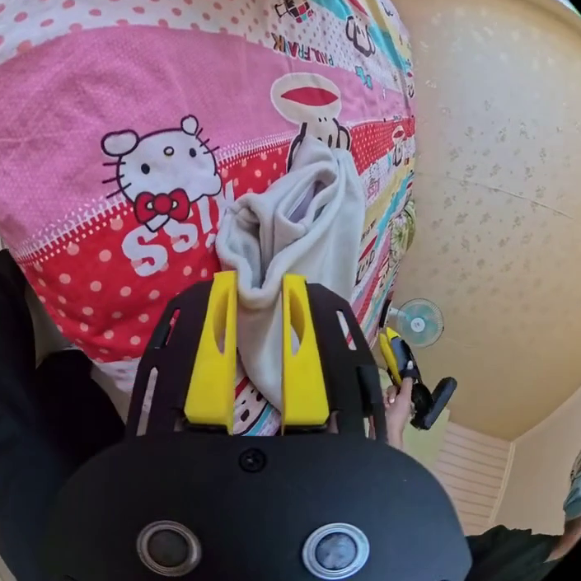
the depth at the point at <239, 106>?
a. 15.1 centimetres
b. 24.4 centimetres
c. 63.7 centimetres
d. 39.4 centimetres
a. 15.1 centimetres
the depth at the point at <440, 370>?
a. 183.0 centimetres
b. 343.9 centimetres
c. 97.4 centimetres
a. 183.0 centimetres
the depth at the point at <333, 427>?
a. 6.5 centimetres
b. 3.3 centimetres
a. 6.5 centimetres
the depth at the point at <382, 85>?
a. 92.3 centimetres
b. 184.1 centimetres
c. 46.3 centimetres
c. 46.3 centimetres
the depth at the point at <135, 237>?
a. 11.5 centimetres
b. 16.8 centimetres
a. 11.5 centimetres
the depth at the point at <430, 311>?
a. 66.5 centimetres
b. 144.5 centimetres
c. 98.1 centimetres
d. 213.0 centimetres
b. 144.5 centimetres
